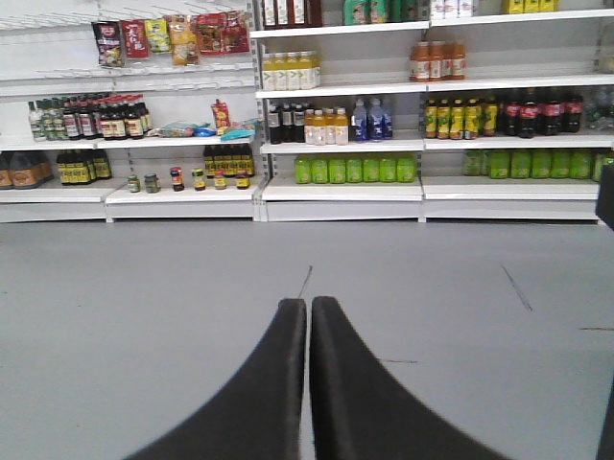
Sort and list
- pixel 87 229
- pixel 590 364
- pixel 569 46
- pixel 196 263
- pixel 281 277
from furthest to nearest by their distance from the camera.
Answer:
pixel 87 229
pixel 569 46
pixel 196 263
pixel 281 277
pixel 590 364

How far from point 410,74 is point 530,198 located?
926 mm

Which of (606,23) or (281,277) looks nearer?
(281,277)

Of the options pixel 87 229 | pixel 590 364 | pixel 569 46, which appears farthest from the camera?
pixel 87 229

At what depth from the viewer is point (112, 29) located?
2.75 meters

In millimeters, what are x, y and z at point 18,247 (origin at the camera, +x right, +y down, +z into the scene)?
(-1526, 170, 2561)

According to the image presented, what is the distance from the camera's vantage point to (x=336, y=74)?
2.71m

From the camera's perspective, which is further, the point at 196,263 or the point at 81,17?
the point at 81,17

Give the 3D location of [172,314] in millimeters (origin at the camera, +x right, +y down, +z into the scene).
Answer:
(-517, 387, 1861)

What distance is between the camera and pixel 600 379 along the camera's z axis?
1.41 meters

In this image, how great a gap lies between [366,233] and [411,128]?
751 mm

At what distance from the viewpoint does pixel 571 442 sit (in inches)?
47.66

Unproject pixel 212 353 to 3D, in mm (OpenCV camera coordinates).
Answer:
(-313, 468, 1620)

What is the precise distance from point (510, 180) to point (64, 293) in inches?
90.62

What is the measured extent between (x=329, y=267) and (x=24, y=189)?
82.11 inches

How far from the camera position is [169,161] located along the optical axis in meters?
3.04

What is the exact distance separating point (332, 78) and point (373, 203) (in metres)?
0.77

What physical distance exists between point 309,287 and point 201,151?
1379 millimetres

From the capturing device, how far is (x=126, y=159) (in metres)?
3.08

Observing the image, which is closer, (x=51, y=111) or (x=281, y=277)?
(x=281, y=277)

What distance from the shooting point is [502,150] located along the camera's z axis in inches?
102.03

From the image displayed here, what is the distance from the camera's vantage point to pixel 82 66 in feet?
9.54

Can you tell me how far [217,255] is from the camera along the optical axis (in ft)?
7.63
